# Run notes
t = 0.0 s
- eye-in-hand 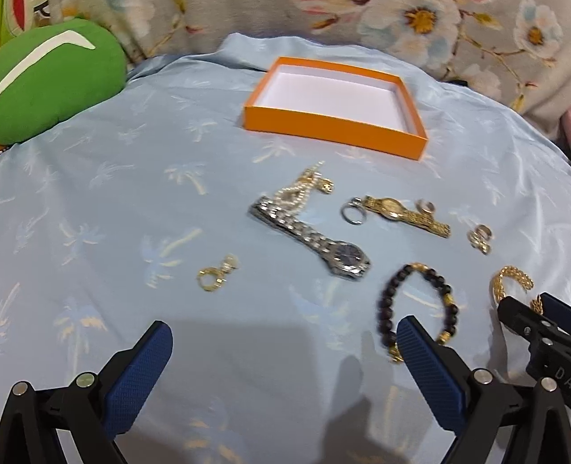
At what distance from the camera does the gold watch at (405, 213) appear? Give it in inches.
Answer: 8.2
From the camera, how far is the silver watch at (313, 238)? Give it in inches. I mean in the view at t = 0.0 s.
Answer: 7.1
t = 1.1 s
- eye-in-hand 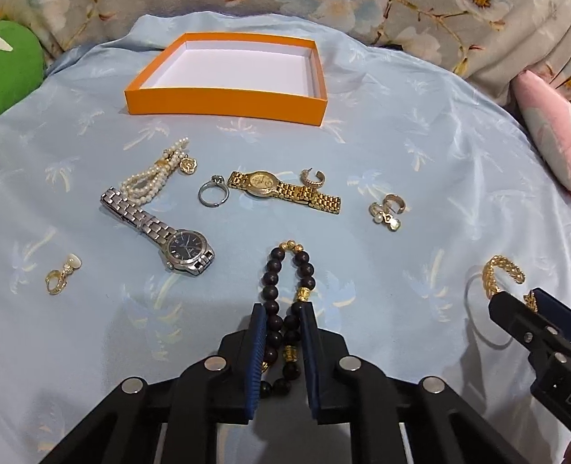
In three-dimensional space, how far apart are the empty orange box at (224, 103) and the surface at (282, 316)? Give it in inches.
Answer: 8.0
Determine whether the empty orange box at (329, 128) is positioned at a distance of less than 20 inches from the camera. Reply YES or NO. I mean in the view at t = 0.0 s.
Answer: YES.
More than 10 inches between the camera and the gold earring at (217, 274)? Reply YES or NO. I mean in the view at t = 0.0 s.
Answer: NO.
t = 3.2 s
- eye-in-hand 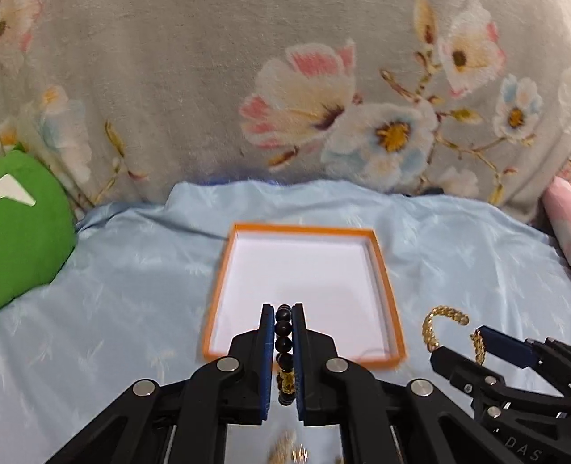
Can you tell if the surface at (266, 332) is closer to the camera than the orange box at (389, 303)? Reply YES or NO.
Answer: YES.
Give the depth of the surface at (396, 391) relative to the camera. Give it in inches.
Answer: 2.7
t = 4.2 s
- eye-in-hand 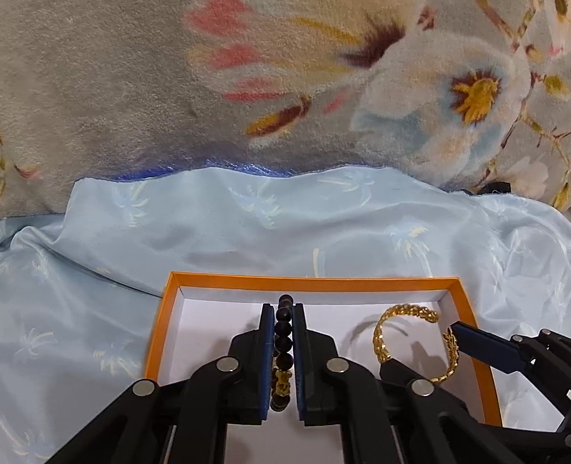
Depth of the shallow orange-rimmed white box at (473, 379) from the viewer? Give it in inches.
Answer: 5.6
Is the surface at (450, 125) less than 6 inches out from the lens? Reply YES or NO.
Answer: NO.
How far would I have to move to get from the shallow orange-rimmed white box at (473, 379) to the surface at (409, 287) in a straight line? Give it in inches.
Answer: 3.5
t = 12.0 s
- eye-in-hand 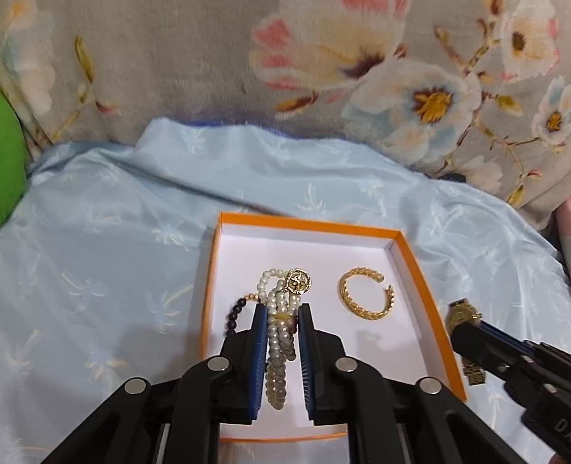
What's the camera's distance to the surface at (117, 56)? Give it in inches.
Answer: 9.3
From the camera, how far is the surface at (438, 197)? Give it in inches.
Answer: 14.6
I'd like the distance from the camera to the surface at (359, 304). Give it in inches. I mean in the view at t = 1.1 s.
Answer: 5.5
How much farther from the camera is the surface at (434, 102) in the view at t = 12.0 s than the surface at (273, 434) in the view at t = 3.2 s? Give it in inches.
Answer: 4.9
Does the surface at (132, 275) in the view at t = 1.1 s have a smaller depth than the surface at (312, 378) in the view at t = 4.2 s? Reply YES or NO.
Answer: NO.
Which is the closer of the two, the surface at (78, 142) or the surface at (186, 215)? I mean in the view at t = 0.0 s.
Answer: surface at (186, 215)
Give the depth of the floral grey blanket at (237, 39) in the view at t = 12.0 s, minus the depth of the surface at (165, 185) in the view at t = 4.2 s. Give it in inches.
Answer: 2.0
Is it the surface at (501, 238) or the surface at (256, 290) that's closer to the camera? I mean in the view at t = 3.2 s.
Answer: surface at (256, 290)
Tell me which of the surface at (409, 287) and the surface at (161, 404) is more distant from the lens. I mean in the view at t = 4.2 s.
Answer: surface at (409, 287)
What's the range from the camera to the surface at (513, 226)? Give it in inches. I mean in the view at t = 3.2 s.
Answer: 19.2
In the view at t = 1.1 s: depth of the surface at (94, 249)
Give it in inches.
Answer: 5.3
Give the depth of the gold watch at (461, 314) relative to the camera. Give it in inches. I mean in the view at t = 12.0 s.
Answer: 5.1
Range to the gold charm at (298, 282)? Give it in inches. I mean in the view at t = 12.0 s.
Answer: 5.1
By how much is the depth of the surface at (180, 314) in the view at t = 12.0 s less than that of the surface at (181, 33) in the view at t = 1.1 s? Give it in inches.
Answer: 5.5
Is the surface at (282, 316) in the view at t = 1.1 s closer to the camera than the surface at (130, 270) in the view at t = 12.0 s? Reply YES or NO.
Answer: YES.
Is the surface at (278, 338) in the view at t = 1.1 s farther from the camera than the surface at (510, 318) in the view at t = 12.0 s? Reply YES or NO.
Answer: NO.
